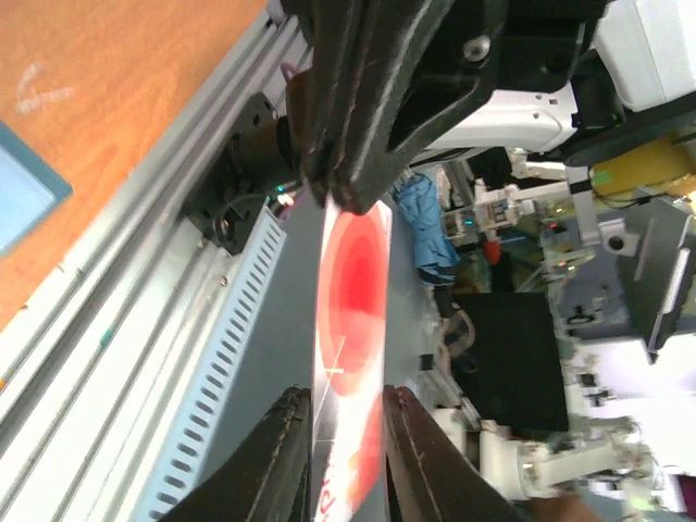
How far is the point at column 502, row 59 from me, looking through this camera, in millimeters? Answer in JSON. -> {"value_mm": 131}
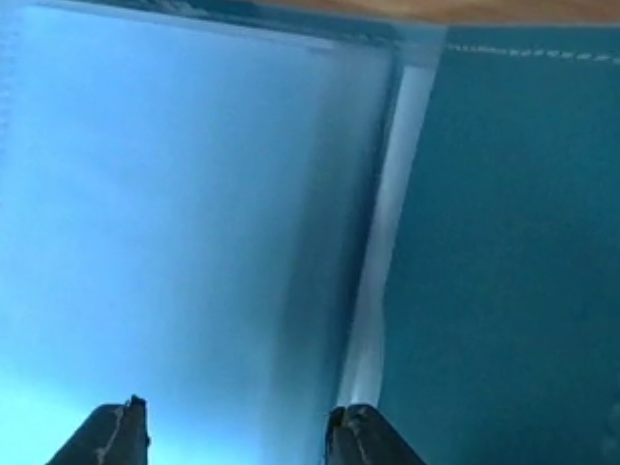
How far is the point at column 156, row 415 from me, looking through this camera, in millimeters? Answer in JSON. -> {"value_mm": 129}
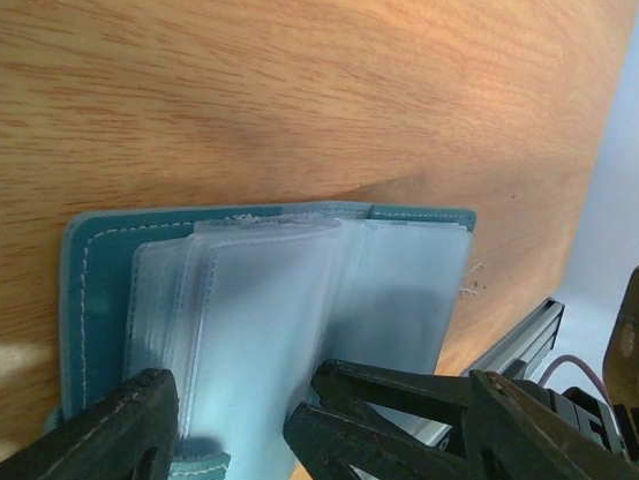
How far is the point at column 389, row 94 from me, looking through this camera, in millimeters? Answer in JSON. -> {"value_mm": 161}
